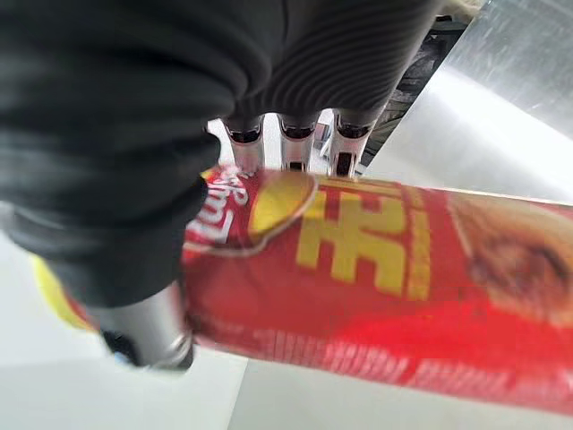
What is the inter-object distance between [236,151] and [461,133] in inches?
14.35

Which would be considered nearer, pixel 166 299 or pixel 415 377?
pixel 166 299

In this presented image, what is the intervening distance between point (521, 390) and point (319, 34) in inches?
6.43

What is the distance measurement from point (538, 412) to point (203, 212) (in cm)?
27.6

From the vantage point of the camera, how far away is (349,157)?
5.28 inches

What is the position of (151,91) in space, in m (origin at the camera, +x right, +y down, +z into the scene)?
(-0.020, -0.023, 0.047)

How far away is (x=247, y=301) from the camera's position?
9.6 centimetres

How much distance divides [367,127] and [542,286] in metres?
0.108

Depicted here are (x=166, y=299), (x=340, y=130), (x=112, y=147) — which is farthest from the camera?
(x=340, y=130)

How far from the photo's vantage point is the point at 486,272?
5.14 inches

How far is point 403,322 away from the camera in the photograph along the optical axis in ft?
0.405

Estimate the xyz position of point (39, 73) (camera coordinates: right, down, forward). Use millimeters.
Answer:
(-33, -22, 39)

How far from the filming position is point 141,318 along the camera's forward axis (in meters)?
0.073

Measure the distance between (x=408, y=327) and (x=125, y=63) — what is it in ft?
0.435

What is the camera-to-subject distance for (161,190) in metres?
0.057

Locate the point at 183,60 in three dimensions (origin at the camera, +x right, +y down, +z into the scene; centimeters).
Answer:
(-1.5, -2.9, 4.9)

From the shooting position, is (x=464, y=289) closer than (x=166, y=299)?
No

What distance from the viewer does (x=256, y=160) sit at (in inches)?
5.07

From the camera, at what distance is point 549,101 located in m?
0.273

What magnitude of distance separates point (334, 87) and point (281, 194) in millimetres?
51

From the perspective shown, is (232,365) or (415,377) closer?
(415,377)

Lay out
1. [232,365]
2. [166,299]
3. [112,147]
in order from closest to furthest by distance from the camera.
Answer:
[112,147]
[166,299]
[232,365]

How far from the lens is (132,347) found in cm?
8.0
